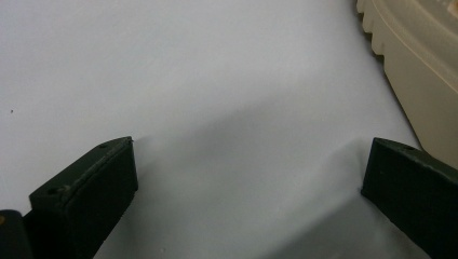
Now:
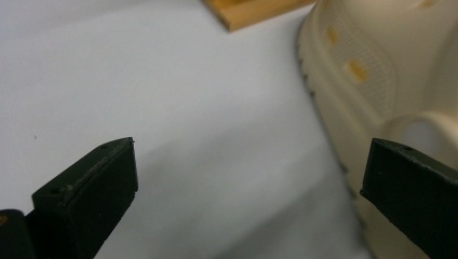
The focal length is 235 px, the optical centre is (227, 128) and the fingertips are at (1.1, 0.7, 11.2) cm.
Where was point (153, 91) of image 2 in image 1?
[164, 53]
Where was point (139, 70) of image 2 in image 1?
[146, 28]
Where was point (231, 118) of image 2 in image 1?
[266, 90]
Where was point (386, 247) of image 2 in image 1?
out of view
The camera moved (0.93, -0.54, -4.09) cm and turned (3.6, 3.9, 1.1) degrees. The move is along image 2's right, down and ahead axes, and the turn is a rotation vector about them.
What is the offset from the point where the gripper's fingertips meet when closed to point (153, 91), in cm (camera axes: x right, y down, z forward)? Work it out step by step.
Same point in image 1: (164, 53)
Lens distortion: small
Corrected for the turn = (164, 53) rotated by (-3.6, -3.9, -1.1) degrees = (146, 69)
Shift in y = 69 - 91 = -22 px
Pixels from centre = 69 - 128 = -59 px
Depth = (focal length * move down - pixels from centre * move ahead) / shift = (235 * (-0.54) - (-59) * (-4.09)) / (-22) = (-126.9 - 241.31) / (-22) = -368.21 / (-22) = 16.7 cm
Right of the camera = (x - centre x) * depth / focal length = (153 - 227) * 16.7 / 235 = -5.3 cm
Down from the camera = (y - centre y) * depth / focal length = (91 - 128) * 16.7 / 235 = -2.6 cm
Offset = (right, down, depth) - fingertips = (-5.3, -2.6, 16.7) - (1.1, 0.7, 11.2) = (-6.4, -3.3, 5.5) cm
Between the fingers? no
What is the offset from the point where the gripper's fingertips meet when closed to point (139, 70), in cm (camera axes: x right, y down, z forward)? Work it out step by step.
Same point in image 1: (146, 28)
Lens distortion: small
Corrected for the turn = (146, 28) rotated by (-3.6, -3.9, -1.1) degrees = (128, 44)
Shift in y = 44 - 70 = -26 px
Pixels from centre = 44 - 128 = -84 px
Depth = (focal length * move down - pixels from centre * move ahead) / shift = (235 * (-0.54) - (-84) * (-4.09)) / (-26) = (-126.9 - 343.56) / (-26) = -470.46 / (-26) = 18.1 cm
Right of the camera = (x - centre x) * depth / focal length = (139 - 227) * 18.1 / 235 = -6.8 cm
Down from the camera = (y - centre y) * depth / focal length = (70 - 128) * 18.1 / 235 = -4.5 cm
Offset = (right, down, depth) - fingertips = (-6.8, -4.5, 18.1) - (1.1, 0.7, 11.2) = (-7.9, -5.2, 6.9) cm
Between the fingers? no
